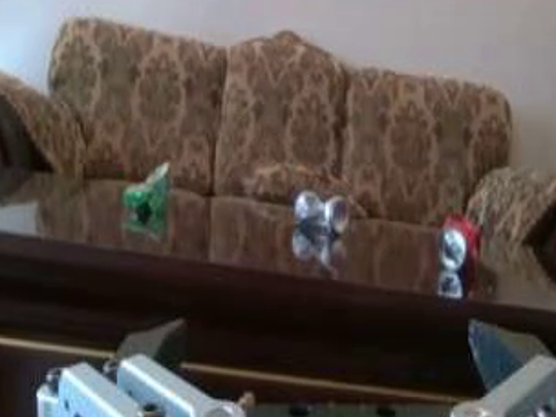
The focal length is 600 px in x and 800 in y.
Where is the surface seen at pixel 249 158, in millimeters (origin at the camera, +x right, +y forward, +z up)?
(-117, 2576, 170)

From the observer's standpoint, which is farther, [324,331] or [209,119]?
[209,119]

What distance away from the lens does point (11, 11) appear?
287.7 centimetres

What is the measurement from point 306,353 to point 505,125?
2.137 m

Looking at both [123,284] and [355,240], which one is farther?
[355,240]

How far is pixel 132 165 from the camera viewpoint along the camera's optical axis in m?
2.518

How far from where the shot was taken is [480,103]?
2.645m

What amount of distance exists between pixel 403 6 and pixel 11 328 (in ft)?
8.221

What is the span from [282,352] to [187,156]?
183.6 cm

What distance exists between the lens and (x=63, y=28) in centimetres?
260.9

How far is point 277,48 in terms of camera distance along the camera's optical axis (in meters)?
2.680

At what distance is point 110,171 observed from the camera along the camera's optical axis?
2.494 meters

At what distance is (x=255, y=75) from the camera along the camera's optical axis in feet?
8.658

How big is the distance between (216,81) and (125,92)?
0.398m

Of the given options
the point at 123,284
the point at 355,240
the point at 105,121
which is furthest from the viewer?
the point at 105,121

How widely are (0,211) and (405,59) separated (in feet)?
7.757

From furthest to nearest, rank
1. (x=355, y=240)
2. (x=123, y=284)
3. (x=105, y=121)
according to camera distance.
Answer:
1. (x=105, y=121)
2. (x=355, y=240)
3. (x=123, y=284)

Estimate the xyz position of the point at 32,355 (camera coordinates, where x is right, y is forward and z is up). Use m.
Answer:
(-0.322, 0.804, -0.143)

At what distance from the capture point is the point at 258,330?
0.801 metres

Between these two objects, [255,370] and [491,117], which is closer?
[255,370]

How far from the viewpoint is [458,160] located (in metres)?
2.610

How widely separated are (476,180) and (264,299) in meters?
2.046

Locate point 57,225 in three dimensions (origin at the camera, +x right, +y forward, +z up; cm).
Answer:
(-31.7, 87.4, -1.7)
